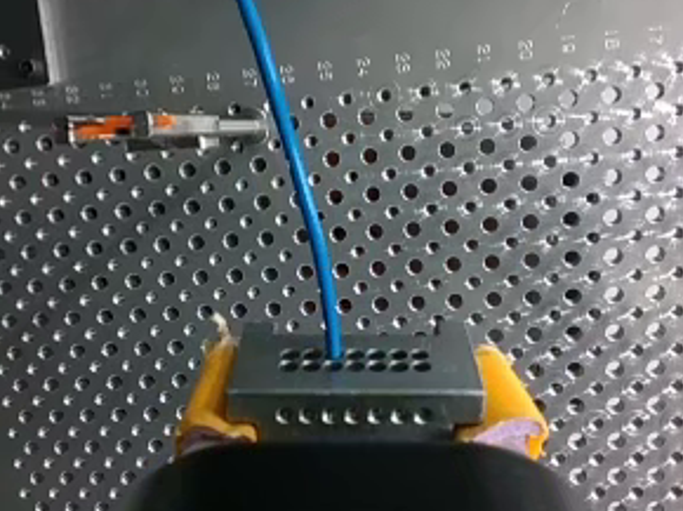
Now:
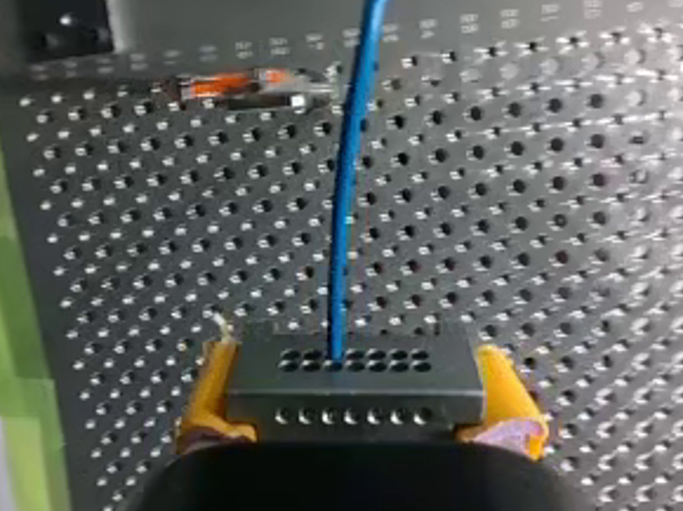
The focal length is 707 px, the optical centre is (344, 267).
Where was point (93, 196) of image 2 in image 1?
[24, 230]
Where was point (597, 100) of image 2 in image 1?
[528, 141]
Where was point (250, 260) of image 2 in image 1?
[182, 296]
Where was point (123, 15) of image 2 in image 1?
[58, 48]
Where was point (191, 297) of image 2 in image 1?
[121, 335]
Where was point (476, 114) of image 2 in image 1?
[411, 153]
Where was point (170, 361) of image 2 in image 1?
[98, 400]
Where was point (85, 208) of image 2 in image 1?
[17, 241]
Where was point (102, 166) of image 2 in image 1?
[35, 199]
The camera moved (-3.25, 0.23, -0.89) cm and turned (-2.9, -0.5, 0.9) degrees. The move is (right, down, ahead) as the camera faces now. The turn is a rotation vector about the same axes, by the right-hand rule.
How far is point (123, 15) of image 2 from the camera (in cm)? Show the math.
Match in image 1: (58, 48)
Lens distortion: small
Corrected for the turn = (58, 48) rotated by (2.9, 0.5, -0.9) degrees = (57, 14)
Parallax in x = 57 - 123 = -66 px
Pixels from centre = 57 - 344 = -287 px
Depth = (focal length * move right - pixels from centre * move ahead) / parallax = (707 * (-3.25) - (-287) * (-0.89)) / (-66) = (-2297.75 - 255.43) / (-66) = -2553.18 / (-66) = 38.7 cm
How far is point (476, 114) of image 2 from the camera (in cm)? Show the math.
Match in image 1: (411, 153)
Lens distortion: small
Corrected for the turn = (411, 153) rotated by (2.9, 0.5, -0.9) degrees = (416, 115)
Parallax in x = 416 - 476 = -60 px
Pixels from centre = 416 - 344 = 72 px
Depth = (focal length * move right - pixels from centre * move ahead) / parallax = (707 * (-3.25) - 72 * (-0.89)) / (-60) = (-2297.75 - (-64.08)) / (-60) = -2233.67 / (-60) = 37.2 cm
